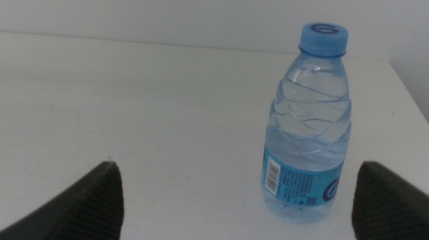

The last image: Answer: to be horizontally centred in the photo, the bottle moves left.
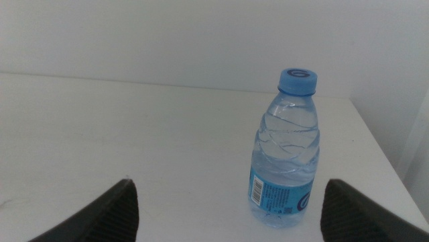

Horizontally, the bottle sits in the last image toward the right.
